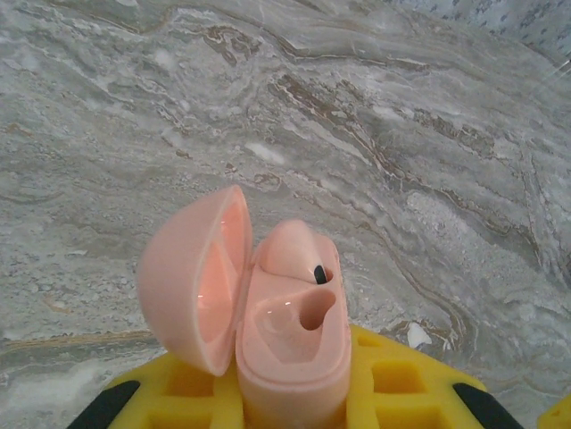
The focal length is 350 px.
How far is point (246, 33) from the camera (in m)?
0.330
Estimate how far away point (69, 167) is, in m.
0.213
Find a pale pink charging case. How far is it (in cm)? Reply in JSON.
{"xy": [211, 295], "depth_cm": 6.2}
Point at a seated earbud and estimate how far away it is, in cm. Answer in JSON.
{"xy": [288, 252], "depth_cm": 7.6}
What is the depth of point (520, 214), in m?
0.377
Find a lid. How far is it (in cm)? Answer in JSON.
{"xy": [193, 264], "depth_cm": 5.6}
